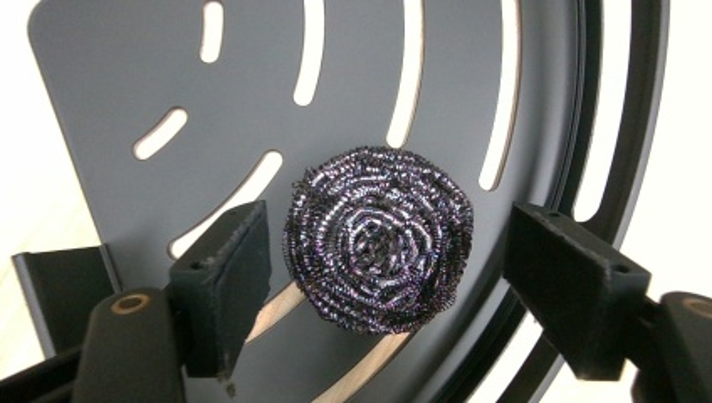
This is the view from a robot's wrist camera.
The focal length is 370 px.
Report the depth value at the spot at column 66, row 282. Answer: 11.5 cm
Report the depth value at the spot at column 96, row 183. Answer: 14.1 cm
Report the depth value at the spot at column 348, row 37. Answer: 14.8 cm
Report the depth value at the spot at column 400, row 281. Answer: 10.2 cm
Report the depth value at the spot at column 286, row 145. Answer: 14.5 cm
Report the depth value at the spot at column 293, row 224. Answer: 10.6 cm
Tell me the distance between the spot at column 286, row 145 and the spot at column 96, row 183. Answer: 7.5 cm
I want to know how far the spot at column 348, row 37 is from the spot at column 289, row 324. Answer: 11.7 cm
